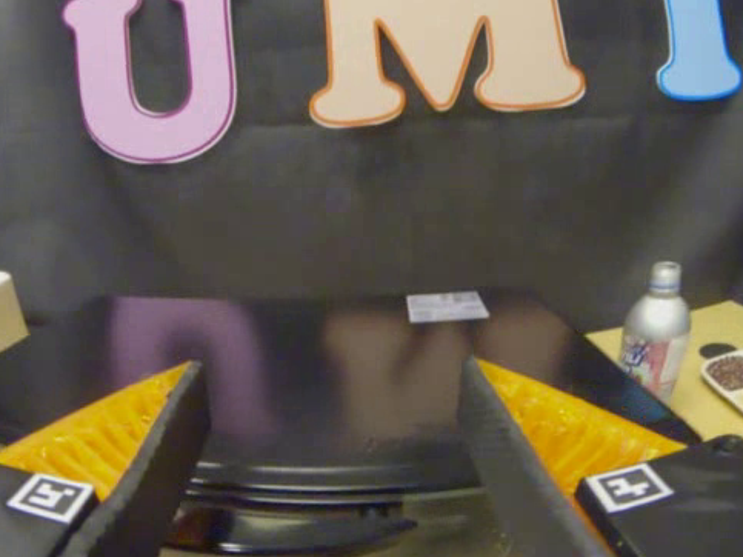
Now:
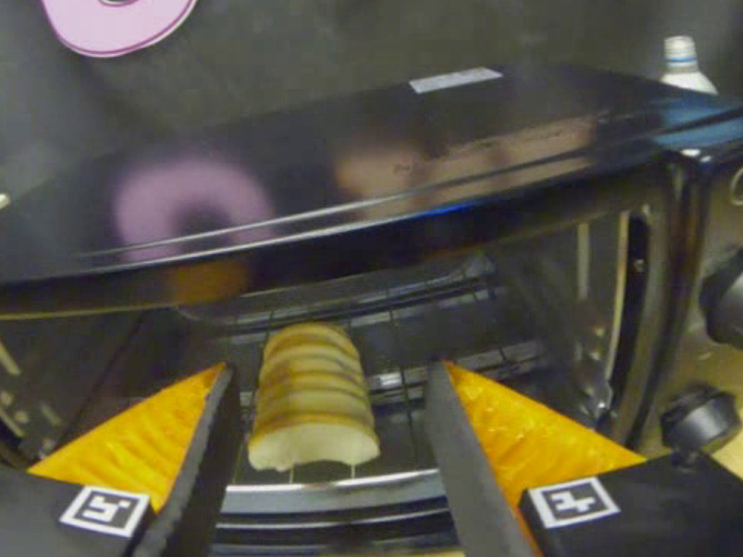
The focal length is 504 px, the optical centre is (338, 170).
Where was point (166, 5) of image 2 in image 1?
[196, 129]
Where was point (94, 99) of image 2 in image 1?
[110, 195]
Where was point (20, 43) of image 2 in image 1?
[50, 119]
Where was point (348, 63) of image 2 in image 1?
[355, 220]
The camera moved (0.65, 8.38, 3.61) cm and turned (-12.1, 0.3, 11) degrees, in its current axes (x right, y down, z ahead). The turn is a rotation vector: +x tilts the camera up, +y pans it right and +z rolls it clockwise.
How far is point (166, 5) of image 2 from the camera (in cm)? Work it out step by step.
In image 1: (196, 129)
Lens distortion: too large to triangulate
Depth ≈ 59.5 cm
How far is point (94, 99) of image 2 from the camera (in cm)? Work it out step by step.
In image 1: (110, 195)
Lens distortion: too large to triangulate
Depth ≈ 65.5 cm
